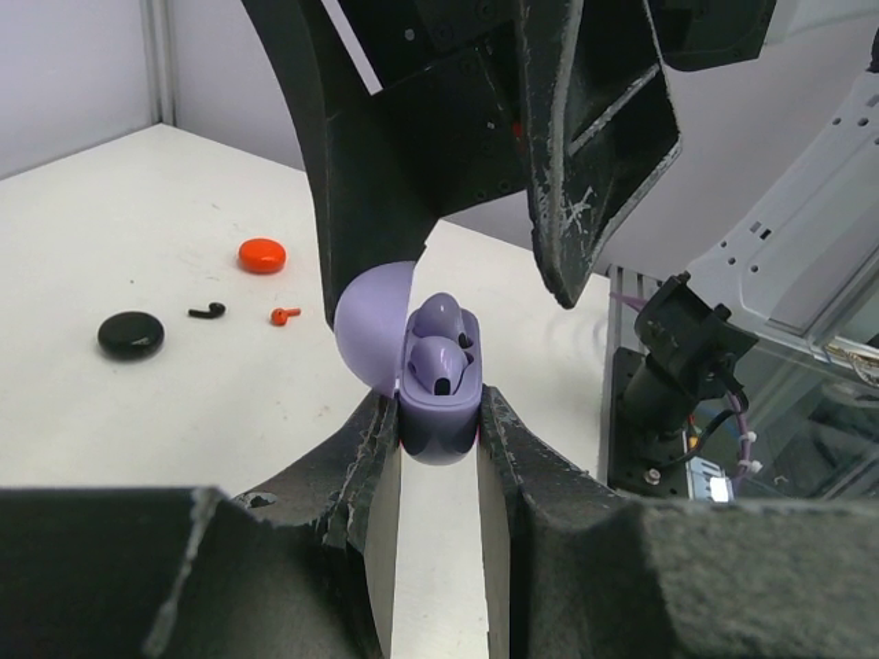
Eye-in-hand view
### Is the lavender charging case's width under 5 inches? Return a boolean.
True

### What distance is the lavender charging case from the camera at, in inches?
I'd estimate 5.0 inches.

